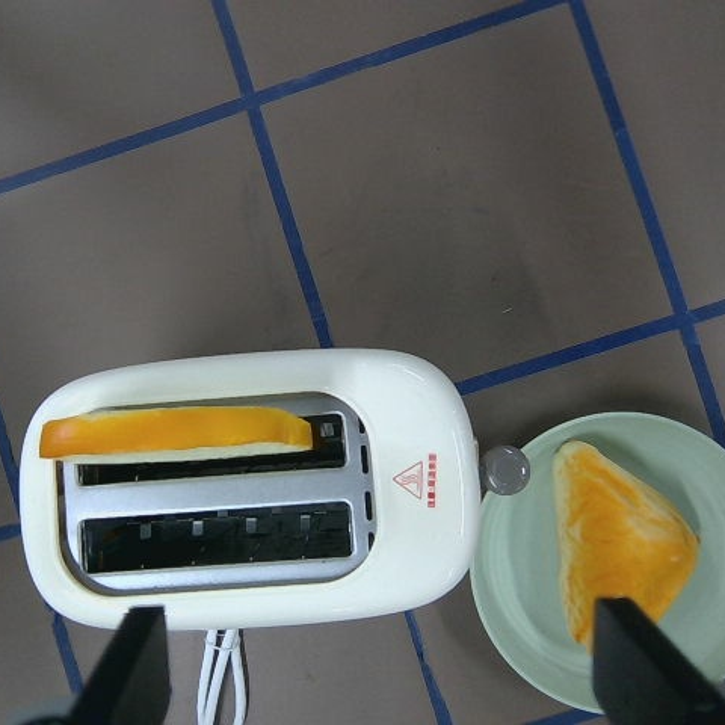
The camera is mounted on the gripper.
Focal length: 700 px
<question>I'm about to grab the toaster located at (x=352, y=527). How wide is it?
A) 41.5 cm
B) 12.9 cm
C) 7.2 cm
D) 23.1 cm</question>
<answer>B</answer>
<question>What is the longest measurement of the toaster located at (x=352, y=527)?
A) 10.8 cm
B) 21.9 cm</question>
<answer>B</answer>
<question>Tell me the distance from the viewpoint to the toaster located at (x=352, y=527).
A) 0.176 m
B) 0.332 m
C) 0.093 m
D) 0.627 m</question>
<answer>B</answer>
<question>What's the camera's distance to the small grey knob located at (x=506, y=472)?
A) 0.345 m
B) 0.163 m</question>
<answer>A</answer>
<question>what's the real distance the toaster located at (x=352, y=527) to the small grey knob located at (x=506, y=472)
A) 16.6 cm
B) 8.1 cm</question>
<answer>B</answer>
